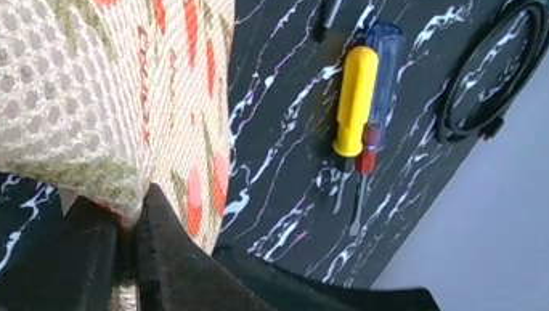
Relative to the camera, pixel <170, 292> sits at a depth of 8.6 cm.
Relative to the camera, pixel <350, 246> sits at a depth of 63.3 cm.
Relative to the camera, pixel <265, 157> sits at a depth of 43.7 cm.
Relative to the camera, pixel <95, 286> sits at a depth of 8.7 cm.
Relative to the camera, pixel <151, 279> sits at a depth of 9.0 cm.
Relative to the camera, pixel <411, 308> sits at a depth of 35.3 cm.
